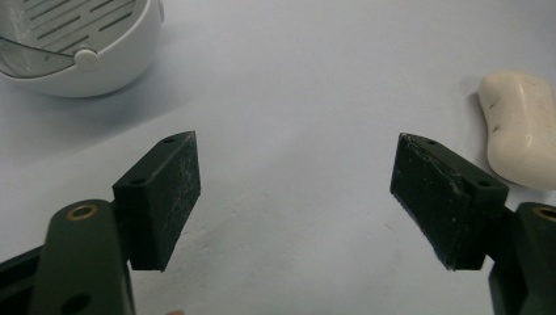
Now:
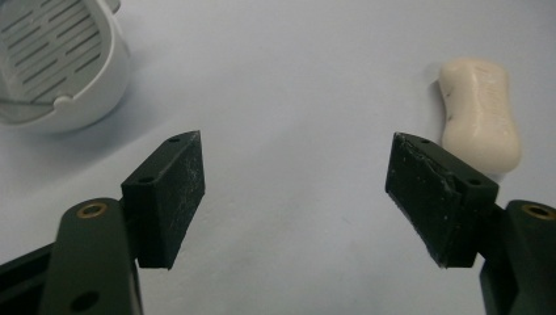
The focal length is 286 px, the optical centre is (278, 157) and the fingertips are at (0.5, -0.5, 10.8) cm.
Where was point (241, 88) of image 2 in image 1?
[273, 79]
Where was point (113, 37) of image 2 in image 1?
out of view
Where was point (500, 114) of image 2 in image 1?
[552, 127]
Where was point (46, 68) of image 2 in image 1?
[66, 25]
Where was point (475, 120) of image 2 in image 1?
[527, 130]
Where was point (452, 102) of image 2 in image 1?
[497, 113]
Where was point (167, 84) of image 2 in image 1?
[194, 64]
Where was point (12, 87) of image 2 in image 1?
[22, 40]
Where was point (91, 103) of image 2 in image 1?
[115, 64]
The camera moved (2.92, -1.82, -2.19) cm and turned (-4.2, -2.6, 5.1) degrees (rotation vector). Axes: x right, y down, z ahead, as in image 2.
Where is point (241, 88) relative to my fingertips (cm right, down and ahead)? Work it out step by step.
Same point in image 1: (273, 79)
Lens distortion: small
Without the rotation = (273, 79) rotated by (4.2, 2.6, -5.1) degrees = (278, 56)
Parallax in x = 278 − 241 = 37 px
Pixels from centre = 278 − 278 = 0 px
Depth = (focal length × move right − pixels from centre × move ahead) ÷ parallax = (286 × 2.92 − 0 × (-2.19)) ÷ 37 = (835.12 − 0) ÷ 37 = 835.12 ÷ 37 = 22.6 cm
Right of the camera = (x − centre x) × depth ÷ focal length = (241 − 278) × 22.6 ÷ 286 = -2.9 cm
Down from the camera = (y − centre y) × depth ÷ focal length = (88 − 157) × 22.6 ÷ 286 = -5.5 cm
Offset = (right, down, depth) − fingertips = (-2.9, -5.5, 22.6) − (0.5, -0.5, 10.8) = (-3.4, -5.0, 11.8) cm
Would closing now pinch that exact spot? no
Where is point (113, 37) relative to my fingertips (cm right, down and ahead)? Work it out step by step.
Same point in image 1: out of view, so can't triangulate
Depth by eye ≈ 16.1 cm
Right of the camera ≈ -9.4 cm
Down from the camera ≈ -6.9 cm
Offset = (right, down, depth) − fingertips = (-9.4, -6.9, 16.1) − (0.5, -0.5, 10.8) = (-9.9, -6.4, 5.3) cm
Would closing now pinch that exact spot? no
